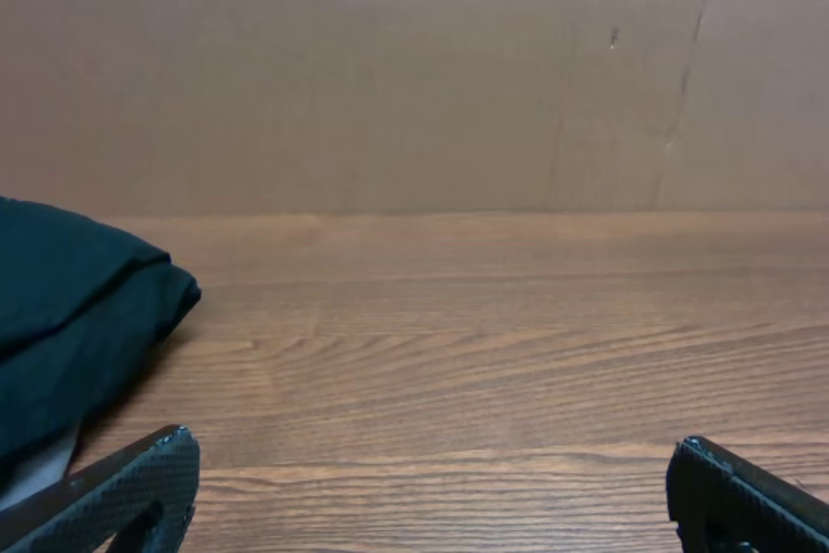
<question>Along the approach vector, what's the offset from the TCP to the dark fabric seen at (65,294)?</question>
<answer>18.5 cm or so.</answer>
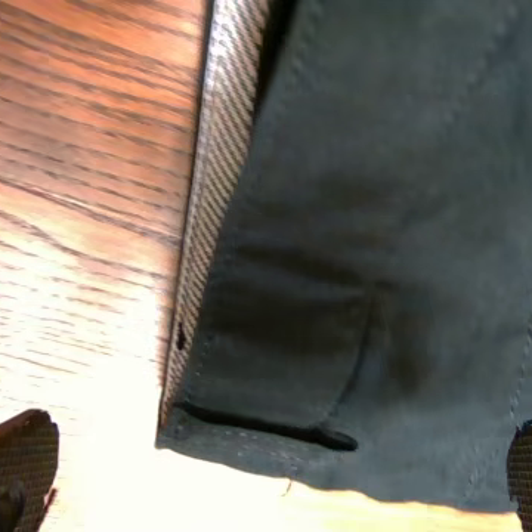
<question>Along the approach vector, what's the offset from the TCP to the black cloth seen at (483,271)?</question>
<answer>7.3 cm or so.</answer>
